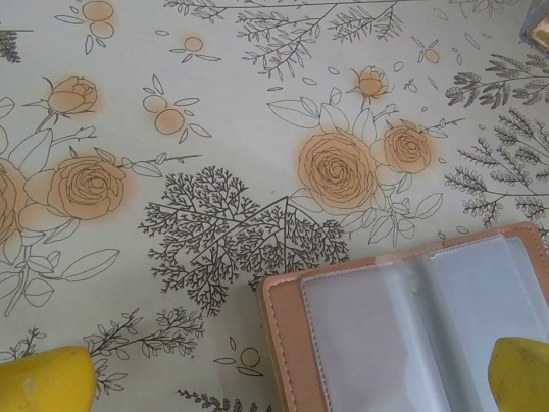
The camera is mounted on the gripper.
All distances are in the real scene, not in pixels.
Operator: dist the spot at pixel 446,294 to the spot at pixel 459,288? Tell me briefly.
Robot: Estimated: 0.3in.
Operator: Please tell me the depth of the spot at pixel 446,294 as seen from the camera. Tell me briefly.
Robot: Maybe 6.7in.
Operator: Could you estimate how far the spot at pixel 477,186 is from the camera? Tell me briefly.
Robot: 8.0in.
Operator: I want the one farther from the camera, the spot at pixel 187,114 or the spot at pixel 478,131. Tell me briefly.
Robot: The spot at pixel 478,131, I'd say.
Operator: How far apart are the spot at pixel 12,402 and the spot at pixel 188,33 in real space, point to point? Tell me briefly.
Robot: Close to 6.5in.
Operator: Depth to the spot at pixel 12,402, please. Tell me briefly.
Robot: About 2.7in from the camera.
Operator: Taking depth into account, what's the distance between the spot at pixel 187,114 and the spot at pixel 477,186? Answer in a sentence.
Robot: My estimate is 5.8in.
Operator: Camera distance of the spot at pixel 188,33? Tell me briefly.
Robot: Somewhere near 7.4in.
